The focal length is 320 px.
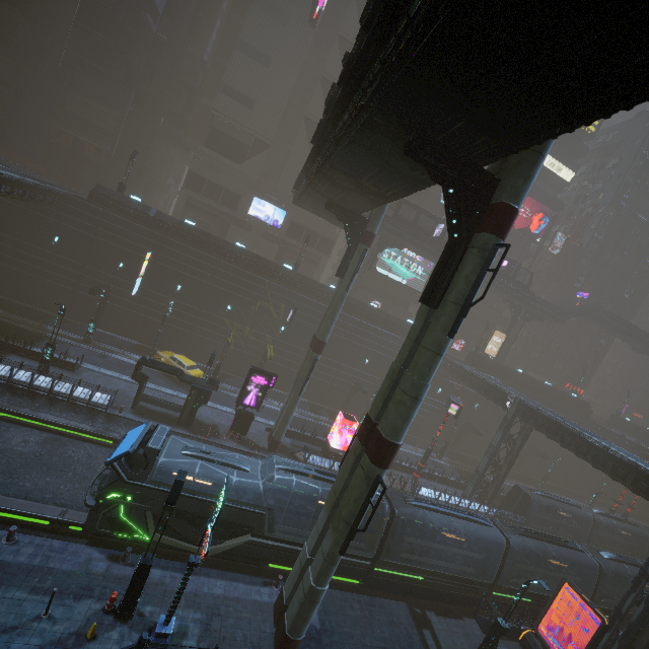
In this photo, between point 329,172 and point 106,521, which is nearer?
point 106,521

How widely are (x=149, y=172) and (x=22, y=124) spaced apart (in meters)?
14.8

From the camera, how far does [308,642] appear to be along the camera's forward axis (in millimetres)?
14094

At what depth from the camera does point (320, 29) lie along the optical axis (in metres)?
46.0

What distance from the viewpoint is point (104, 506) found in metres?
13.9

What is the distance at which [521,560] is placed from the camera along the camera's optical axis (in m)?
21.3

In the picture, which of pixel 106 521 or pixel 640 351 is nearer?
pixel 106 521

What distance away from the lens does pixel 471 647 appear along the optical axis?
680 inches

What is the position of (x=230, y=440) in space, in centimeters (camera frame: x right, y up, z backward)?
(-744, -921, -2575)

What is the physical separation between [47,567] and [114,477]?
3680mm

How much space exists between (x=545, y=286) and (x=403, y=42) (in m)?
65.4

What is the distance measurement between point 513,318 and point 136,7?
63.8m

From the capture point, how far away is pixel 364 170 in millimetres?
15945

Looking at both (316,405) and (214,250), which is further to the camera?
(316,405)

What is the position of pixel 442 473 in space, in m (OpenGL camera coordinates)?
(12.55, -15.78, -34.47)

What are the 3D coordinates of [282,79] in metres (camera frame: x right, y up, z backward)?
(-6.03, 35.07, -46.47)

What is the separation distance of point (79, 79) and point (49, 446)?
4688cm

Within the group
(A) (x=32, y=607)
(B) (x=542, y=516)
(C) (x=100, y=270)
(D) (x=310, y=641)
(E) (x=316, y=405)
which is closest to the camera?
(A) (x=32, y=607)

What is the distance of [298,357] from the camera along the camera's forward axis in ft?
131

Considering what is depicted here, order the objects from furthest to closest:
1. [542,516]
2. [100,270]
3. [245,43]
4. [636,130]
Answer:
[636,130] → [245,43] → [100,270] → [542,516]

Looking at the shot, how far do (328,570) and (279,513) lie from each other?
6612 mm

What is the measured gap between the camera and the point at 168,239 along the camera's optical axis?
1351 inches

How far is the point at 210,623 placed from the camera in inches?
520
